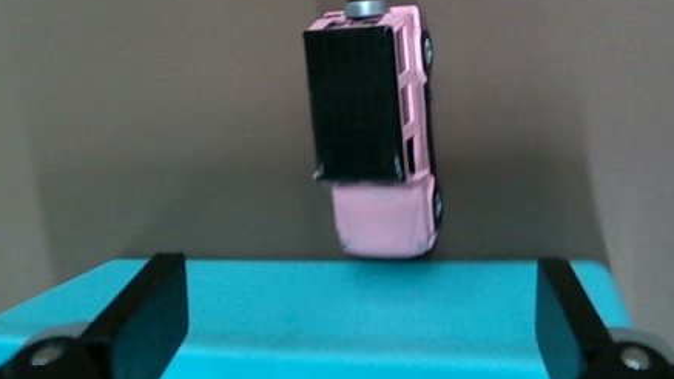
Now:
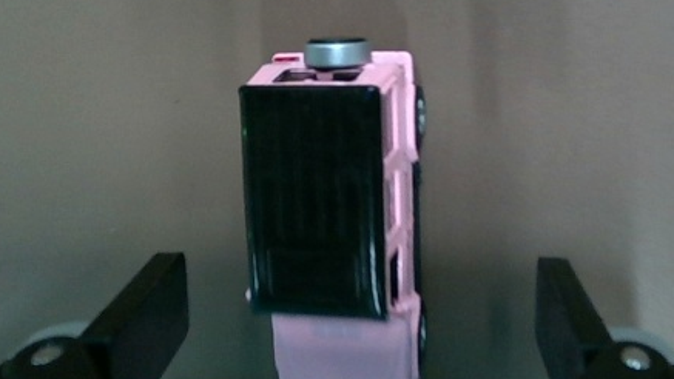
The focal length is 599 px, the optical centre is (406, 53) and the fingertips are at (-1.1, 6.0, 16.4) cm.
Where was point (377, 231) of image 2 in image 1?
[395, 122]
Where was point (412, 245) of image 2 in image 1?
[425, 138]
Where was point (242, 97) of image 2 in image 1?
[304, 38]
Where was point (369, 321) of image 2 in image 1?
[396, 187]
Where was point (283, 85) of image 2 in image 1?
[330, 29]
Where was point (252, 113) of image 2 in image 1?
[310, 48]
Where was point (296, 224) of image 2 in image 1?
[344, 119]
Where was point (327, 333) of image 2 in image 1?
[369, 199]
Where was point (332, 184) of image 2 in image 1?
[365, 93]
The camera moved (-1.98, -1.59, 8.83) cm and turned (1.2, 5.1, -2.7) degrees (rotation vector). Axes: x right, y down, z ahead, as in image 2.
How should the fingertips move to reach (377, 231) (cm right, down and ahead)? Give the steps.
Match in image 1: (395, 122)
Lens distortion: small
Without the rotation = (395, 122) rotated by (-1.2, -5.1, 2.7) degrees = (338, 133)
Shift in y = 133 − 231 = -98 px
Pixels from centre = 133 − 53 = 80 px
Depth = (focal length × move down − pixels from centre × move ahead) / shift = (599 × (-1.59) − 80 × 8.83) / (-98) = (-952.41 − 706.4) / (-98) = -1658.81 / (-98) = 16.9 cm
Right of the camera = (x − centre x) × depth / focal length = (377 − 406) × 16.9 / 599 = -0.8 cm
Down from the camera = (y − centre y) × depth / focal length = (231 − 53) × 16.9 / 599 = 5.0 cm
From the fingertips = (right, down, depth) − fingertips = (-0.8, 5.0, 16.9) − (-1.1, 6.0, 16.4) = (0.3, -1.0, 0.5) cm
Between the fingers? maybe
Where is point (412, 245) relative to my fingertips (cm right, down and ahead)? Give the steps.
Match in image 1: (425, 138)
Lens distortion: small
Without the rotation = (425, 138) rotated by (-1.2, -5.1, 2.7) degrees = (367, 151)
Shift in y = 151 − 245 = -94 px
Pixels from centre = 151 − 53 = 98 px
Depth = (focal length × move down − pixels from centre × move ahead) / shift = (599 × (-1.59) − 98 × 8.83) / (-94) = (-952.41 − 865.34) / (-94) = -1817.75 / (-94) = 19.3 cm
Right of the camera = (x − centre x) × depth / focal length = (412 − 406) × 19.3 / 599 = 0.2 cm
Down from the camera = (y − centre y) × depth / focal length = (245 − 53) × 19.3 / 599 = 6.2 cm
From the fingertips = (right, down, depth) − fingertips = (0.2, 6.2, 19.3) − (-1.1, 6.0, 16.4) = (1.3, 0.2, 2.9) cm
Between the fingers? no
